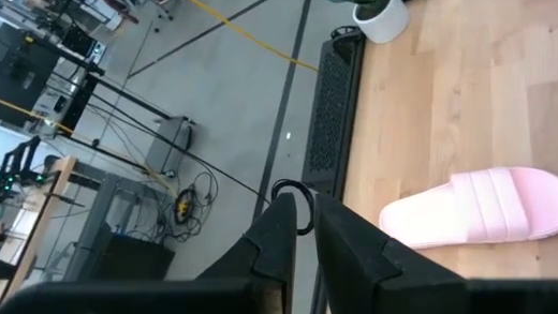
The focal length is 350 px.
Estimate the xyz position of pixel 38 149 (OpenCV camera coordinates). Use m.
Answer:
(-1.708, -0.053, 2.422)

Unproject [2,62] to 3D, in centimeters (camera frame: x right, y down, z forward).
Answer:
(-166.3, -56.8, 203.9)

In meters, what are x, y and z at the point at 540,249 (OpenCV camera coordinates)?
(0.326, 0.115, 0.434)

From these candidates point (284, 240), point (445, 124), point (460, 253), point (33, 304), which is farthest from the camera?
point (445, 124)

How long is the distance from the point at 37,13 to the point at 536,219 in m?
5.731

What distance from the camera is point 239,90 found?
8.894 ft

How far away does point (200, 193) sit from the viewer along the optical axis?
2.511 metres

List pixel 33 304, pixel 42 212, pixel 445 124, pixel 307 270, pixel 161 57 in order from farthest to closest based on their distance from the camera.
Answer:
pixel 161 57 → pixel 42 212 → pixel 307 270 → pixel 445 124 → pixel 33 304

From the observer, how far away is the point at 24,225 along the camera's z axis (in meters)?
2.159

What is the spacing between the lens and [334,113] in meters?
1.085

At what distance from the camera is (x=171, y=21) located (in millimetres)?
4652

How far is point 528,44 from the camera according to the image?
547mm

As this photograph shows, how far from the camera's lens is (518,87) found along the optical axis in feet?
1.740

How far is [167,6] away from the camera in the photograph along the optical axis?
460.7 centimetres

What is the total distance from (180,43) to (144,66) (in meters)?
0.859

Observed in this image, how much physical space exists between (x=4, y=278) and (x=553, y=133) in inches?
101.90

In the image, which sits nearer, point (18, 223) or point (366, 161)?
point (366, 161)

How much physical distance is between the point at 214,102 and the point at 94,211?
123.9 centimetres

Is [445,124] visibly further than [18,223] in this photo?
No

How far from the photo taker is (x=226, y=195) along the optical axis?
2.280 m

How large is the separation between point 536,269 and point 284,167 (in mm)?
1611

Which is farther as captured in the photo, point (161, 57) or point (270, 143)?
point (161, 57)

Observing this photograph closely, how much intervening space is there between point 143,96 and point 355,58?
12.716 ft
